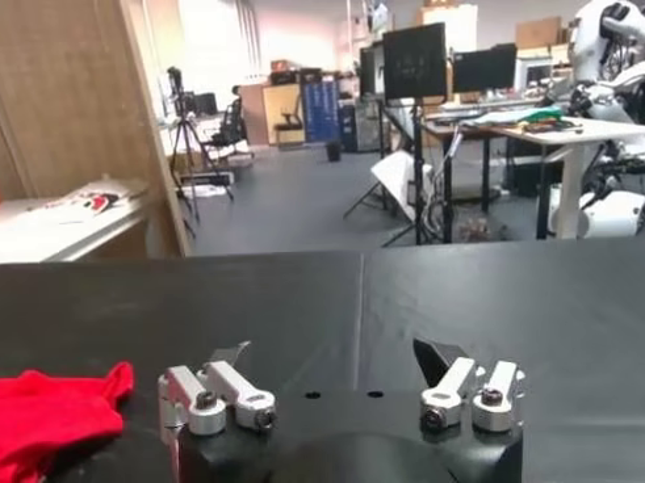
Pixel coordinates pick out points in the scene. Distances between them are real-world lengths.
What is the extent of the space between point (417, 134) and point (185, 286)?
193.5 cm

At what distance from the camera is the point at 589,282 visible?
0.499 metres

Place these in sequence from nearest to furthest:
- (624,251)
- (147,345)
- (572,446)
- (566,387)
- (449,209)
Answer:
(572,446), (566,387), (147,345), (624,251), (449,209)

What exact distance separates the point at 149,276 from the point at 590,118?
2.509 metres

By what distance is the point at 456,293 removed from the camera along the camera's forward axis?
1.664 feet

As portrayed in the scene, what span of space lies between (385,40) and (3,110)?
5.456 feet

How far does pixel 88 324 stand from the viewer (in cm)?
52.5

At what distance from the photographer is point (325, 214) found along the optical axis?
369.7 centimetres

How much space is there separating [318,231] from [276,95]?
347.3 cm

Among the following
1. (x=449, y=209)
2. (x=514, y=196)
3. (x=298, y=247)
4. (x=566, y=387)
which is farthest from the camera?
(x=514, y=196)

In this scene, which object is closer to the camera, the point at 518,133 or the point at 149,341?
the point at 149,341

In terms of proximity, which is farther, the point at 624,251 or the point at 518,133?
the point at 518,133

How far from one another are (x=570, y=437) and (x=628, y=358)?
0.389 ft

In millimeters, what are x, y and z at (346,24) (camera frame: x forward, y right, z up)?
(5759, 310, 2876)

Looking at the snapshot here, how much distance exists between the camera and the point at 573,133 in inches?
56.99

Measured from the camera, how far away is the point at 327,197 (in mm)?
4194

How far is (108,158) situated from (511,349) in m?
1.466

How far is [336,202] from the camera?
13.162ft

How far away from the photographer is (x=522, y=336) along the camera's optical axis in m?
0.418

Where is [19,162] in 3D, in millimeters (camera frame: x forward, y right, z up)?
(1469, -1052, 275)

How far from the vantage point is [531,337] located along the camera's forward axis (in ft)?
1.359

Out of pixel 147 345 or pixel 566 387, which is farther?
pixel 147 345

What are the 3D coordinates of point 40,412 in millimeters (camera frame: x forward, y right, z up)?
(340, -229, -139)
